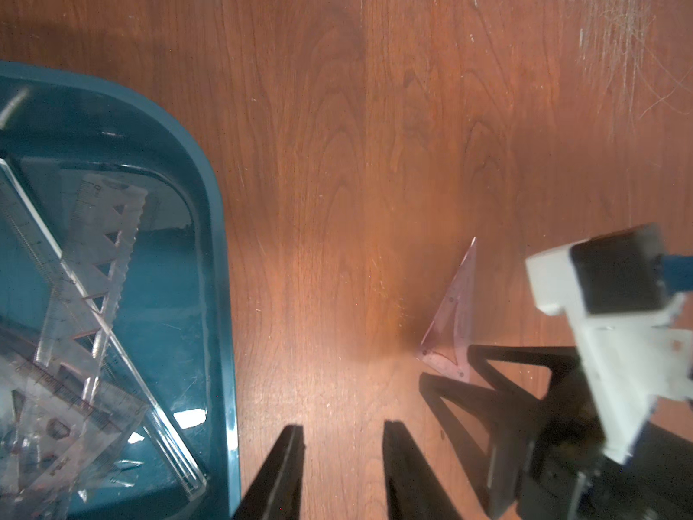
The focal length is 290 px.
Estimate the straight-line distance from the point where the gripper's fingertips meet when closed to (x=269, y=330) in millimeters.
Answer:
127

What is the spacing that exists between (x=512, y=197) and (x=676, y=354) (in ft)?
0.59

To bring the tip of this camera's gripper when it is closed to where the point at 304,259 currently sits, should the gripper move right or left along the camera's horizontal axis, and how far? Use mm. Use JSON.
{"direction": "left", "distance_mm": 31}

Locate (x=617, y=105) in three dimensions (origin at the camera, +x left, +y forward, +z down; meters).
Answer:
(-0.296, 0.318, -0.159)

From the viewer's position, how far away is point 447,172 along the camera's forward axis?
252mm

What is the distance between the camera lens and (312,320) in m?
0.22

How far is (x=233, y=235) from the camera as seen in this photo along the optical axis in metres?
0.20

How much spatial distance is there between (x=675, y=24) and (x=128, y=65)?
56.6 centimetres

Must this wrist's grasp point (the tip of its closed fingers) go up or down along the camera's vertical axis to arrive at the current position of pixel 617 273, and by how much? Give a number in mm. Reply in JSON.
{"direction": "up", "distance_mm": 46}

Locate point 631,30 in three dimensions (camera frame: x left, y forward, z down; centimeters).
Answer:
(-31.3, 31.9, -23.5)

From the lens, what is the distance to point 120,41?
175 millimetres

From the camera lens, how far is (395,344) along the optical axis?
243 millimetres

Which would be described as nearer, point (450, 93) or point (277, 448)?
point (277, 448)

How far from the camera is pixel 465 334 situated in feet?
0.87

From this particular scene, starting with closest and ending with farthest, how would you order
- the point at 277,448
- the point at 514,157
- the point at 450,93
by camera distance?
the point at 277,448, the point at 450,93, the point at 514,157

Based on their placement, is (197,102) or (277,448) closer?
(277,448)

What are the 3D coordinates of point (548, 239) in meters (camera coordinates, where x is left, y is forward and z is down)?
(-0.205, 0.293, -0.019)

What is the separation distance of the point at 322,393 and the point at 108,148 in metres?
0.20

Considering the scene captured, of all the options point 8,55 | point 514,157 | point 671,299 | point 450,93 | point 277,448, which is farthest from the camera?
point 514,157

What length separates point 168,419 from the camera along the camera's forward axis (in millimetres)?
188

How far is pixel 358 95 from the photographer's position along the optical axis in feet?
0.74

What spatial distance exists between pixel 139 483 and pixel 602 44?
0.54m

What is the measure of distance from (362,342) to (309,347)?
1.71 inches

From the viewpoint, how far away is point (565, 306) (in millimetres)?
148

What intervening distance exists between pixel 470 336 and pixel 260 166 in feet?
0.74

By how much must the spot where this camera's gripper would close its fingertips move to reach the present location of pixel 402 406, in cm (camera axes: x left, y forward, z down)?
(-4.8, 15.4, 6.6)

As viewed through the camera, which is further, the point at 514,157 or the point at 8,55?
the point at 514,157
